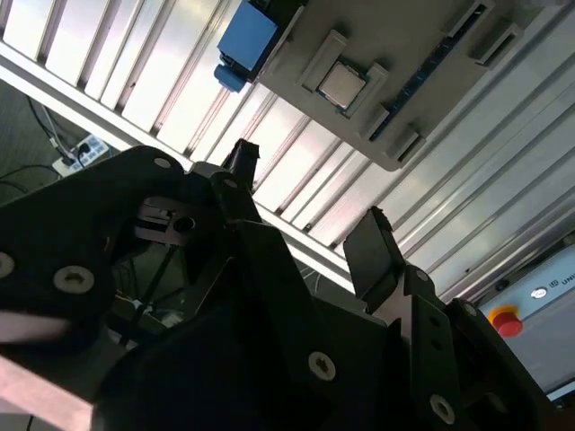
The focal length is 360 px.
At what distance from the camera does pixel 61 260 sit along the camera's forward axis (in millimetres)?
63

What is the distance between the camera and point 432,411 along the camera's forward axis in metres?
0.07

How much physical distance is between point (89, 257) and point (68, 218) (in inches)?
0.45

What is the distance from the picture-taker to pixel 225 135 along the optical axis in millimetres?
371

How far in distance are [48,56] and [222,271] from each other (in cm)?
37.0

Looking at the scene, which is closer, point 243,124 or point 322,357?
point 322,357

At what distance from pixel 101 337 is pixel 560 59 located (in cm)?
41.5

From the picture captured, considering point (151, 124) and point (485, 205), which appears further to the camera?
point (485, 205)

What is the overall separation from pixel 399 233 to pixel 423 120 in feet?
0.45

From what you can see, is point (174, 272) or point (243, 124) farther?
point (174, 272)

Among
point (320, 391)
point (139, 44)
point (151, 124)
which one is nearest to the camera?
point (320, 391)

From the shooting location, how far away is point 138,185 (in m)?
0.09

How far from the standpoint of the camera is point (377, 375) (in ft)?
0.25

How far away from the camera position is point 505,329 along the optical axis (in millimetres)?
407

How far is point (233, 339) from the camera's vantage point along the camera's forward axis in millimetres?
69

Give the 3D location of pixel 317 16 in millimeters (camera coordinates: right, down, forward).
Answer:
(27, -169, 303)

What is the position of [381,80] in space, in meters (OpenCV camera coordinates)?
(0.086, -0.120, 0.319)

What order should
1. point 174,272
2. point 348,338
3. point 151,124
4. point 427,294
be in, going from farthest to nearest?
point 174,272
point 151,124
point 427,294
point 348,338

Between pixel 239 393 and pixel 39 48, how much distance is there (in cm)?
40.1

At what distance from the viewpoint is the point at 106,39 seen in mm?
329

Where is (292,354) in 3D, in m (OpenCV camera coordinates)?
(0.001, 0.025, 0.063)

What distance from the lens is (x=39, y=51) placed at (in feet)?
1.11

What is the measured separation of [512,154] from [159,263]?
1.37m
